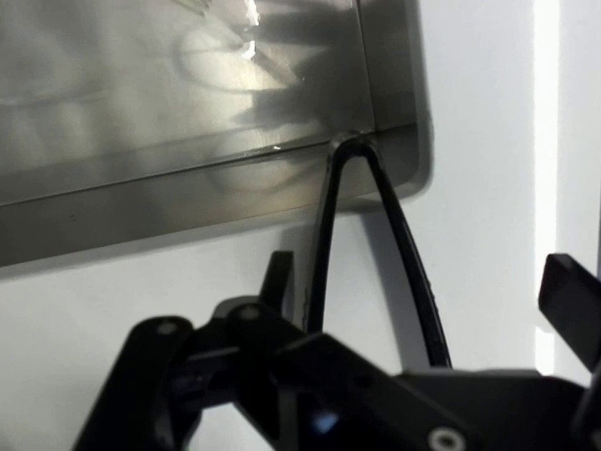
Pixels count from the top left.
The camera sees the steel sink at <164, 207> at a depth of 28.8cm.
Of the point at <101, 159> and the point at <10, 411>, the one farther from the camera is the point at <101, 159>.
In this image, the point at <223, 51> is behind the point at <267, 280> by roughly 22.3cm.
The z-distance from the camera to the point at <498, 300> is 24.1cm.
Given the point at <0, 171> and the point at <35, 424>, the farther one from the lens is the point at <0, 171>.
Between the point at <0, 171> and the steel sink at <164, 207>, the distance is 18.9cm.
